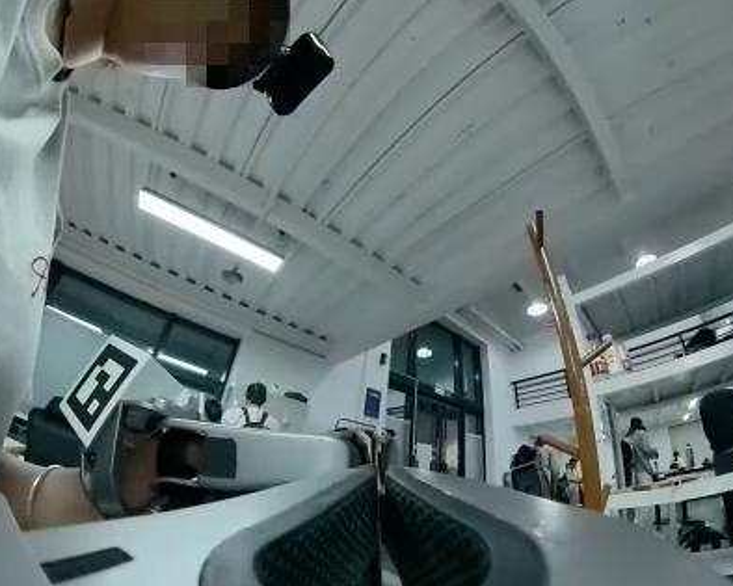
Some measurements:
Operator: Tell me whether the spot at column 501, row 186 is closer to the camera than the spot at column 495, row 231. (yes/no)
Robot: yes
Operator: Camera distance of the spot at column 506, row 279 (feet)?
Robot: 7 ft
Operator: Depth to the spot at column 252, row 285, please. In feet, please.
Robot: 11 ft
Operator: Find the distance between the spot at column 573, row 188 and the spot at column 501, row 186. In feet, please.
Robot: 2 ft
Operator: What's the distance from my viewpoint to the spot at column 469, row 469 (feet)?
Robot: 17 ft
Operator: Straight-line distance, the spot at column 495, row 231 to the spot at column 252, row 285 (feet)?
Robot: 9 ft
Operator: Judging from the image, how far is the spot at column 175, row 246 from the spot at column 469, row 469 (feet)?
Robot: 22 ft
